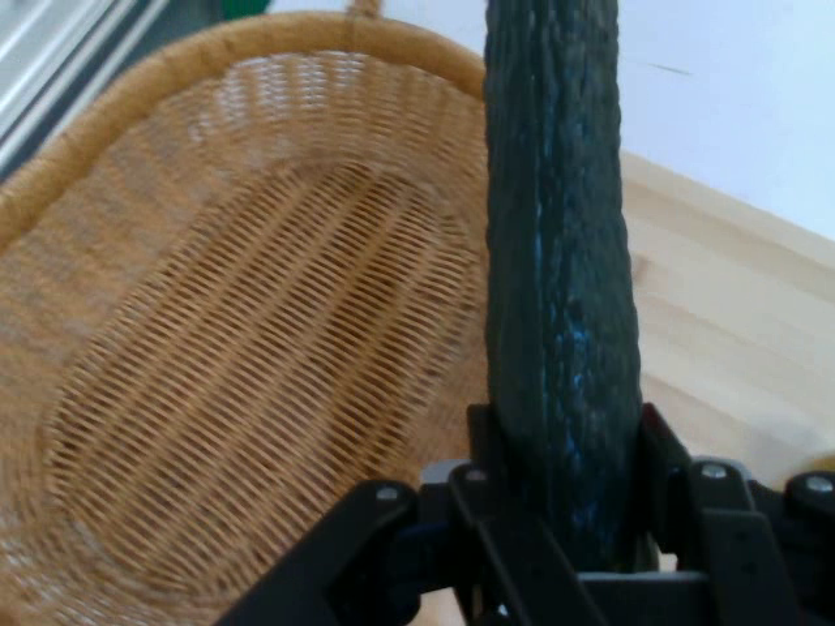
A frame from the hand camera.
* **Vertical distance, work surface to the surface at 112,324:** 32mm.
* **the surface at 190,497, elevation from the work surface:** 23mm.
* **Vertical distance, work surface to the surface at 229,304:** 26mm.
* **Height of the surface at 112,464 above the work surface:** 26mm.
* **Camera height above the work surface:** 382mm.
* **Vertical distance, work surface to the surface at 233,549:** 21mm.
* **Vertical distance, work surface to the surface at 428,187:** 27mm.
